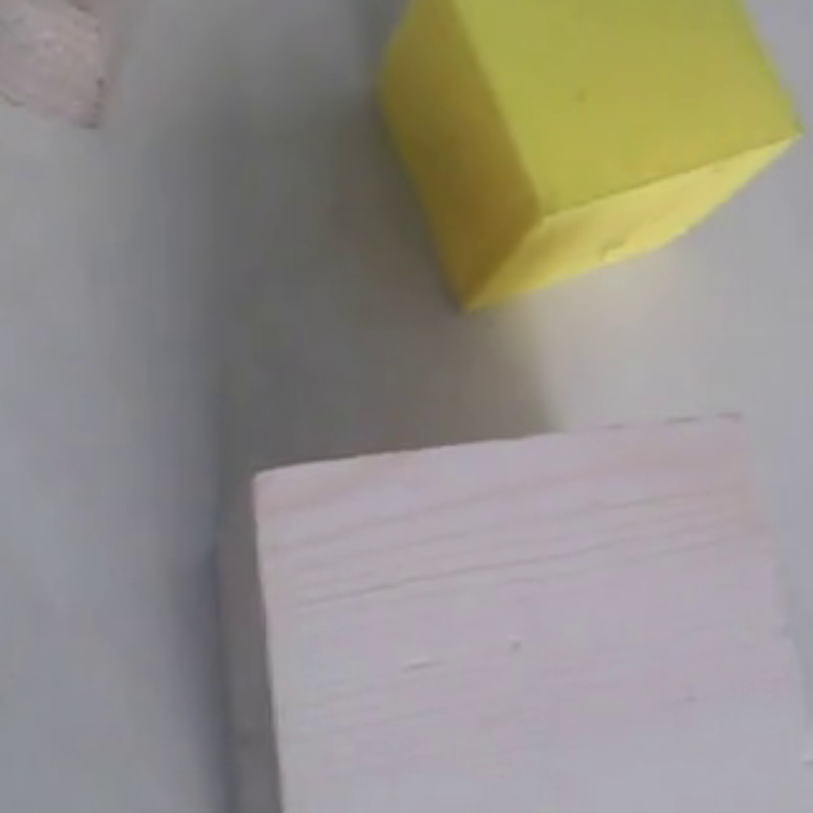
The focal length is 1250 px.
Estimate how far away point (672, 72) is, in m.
0.25
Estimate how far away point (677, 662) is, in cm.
19.4
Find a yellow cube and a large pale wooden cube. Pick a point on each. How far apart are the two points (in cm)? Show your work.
Yellow cube: pixel (583, 94), depth: about 24.2 cm
Large pale wooden cube: pixel (515, 667), depth: about 18.8 cm
Offset across the image: about 9.5 cm
Depth offset = 24.2 - 18.8 = 5.4 cm
Distance = sqrt(offset across the image^2 + depth offset^2) = sqrt(9.5^2 + 5.4^2) = 10.9 cm
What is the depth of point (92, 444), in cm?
26.0
